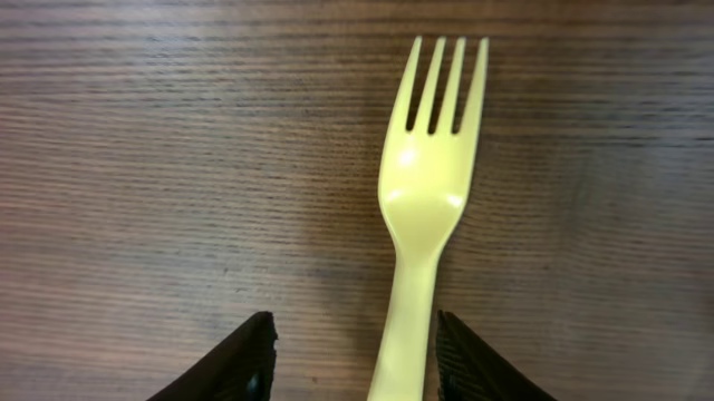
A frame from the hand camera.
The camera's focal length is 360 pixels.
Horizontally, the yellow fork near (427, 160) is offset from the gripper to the right.
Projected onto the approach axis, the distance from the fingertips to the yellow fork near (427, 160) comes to 24 mm.
